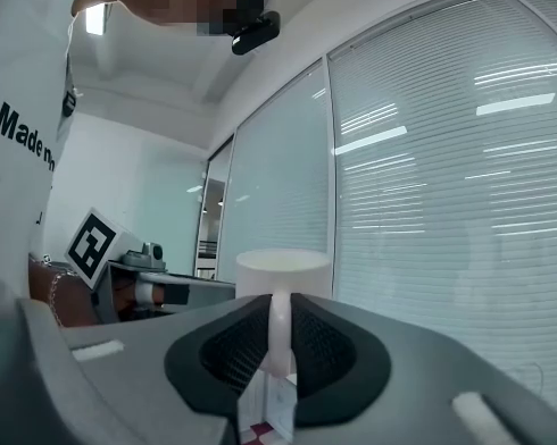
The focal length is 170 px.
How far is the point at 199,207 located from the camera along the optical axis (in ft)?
8.513

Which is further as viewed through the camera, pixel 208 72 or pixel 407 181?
pixel 208 72

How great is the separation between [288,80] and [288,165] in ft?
2.653

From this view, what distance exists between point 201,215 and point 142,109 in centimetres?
207.1

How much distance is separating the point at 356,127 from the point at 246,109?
1.519 meters

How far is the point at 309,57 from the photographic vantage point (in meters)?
0.972

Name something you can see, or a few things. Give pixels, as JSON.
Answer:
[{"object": "cup", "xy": [282, 271]}]

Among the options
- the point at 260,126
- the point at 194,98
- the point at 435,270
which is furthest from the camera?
the point at 194,98

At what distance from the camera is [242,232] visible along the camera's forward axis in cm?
132.9

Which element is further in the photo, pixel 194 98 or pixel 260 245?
pixel 194 98

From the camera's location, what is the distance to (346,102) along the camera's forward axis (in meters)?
0.716

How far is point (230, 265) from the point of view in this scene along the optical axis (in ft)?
4.714

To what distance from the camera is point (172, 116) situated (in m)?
2.373

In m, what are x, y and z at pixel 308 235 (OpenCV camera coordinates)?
(0.142, 0.063, 0.801)

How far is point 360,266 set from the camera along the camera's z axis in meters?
0.582

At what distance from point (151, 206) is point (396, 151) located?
2.821 metres

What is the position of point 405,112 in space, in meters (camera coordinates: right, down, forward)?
(0.489, -0.424, 0.494)

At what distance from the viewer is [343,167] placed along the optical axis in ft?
2.275
